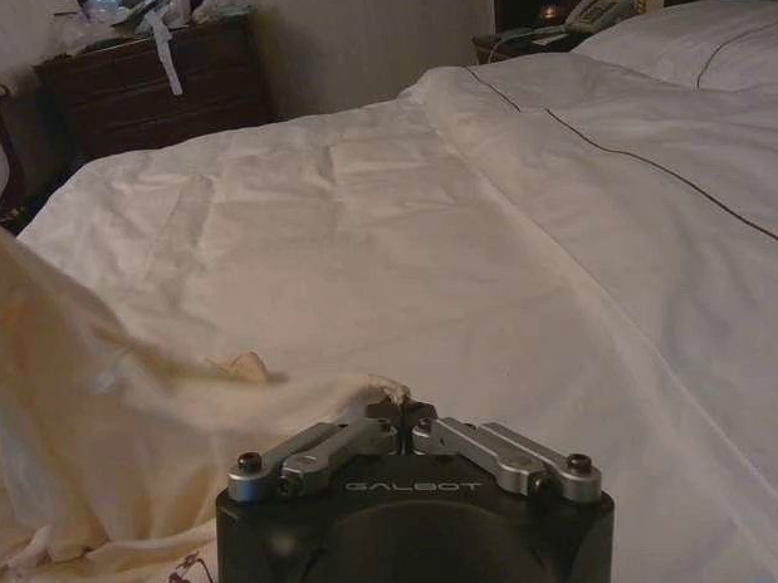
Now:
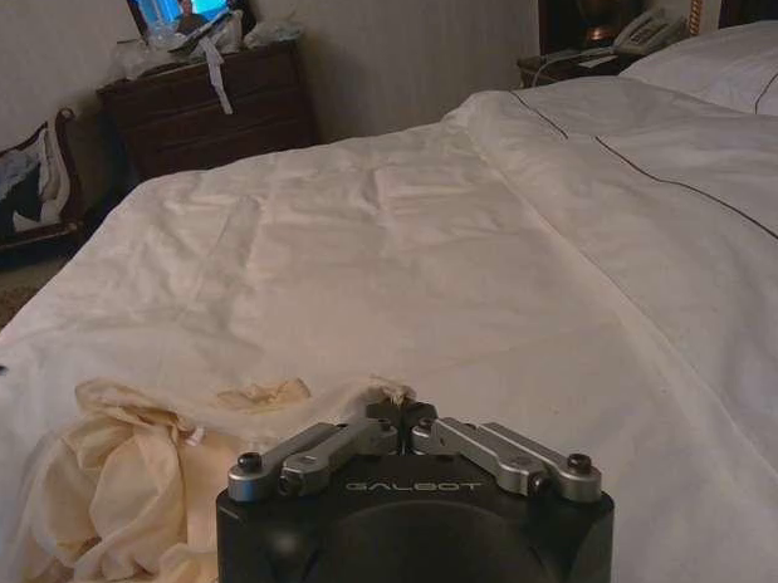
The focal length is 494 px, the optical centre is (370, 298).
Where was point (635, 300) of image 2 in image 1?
[584, 265]
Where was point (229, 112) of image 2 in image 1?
[178, 91]
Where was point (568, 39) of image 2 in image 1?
[522, 18]
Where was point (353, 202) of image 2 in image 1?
[308, 179]
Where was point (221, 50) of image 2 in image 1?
[169, 25]
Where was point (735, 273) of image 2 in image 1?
[677, 235]
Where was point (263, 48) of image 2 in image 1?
[213, 23]
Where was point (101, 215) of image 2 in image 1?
[43, 197]
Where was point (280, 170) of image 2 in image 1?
[234, 148]
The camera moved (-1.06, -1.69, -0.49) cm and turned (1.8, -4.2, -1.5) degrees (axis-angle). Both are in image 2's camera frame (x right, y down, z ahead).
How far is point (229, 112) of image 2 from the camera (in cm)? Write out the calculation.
In image 1: (178, 91)
Lens distortion: small
With the camera's turn undone = (178, 91) rotated by (-1.8, 4.2, 1.5) degrees = (226, 110)
Parallax in x = 226 - 229 = -3 px, too small to triangulate
Estimated depth ≈ 289.4 cm
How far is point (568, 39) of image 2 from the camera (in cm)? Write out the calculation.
In image 1: (522, 18)
Lens distortion: small
With the camera's turn undone = (522, 18) rotated by (-1.8, 4.2, 1.5) degrees = (567, 36)
Parallax in y = 36 - 39 = -3 px, too small to triangulate
Estimated depth ≈ 312.3 cm
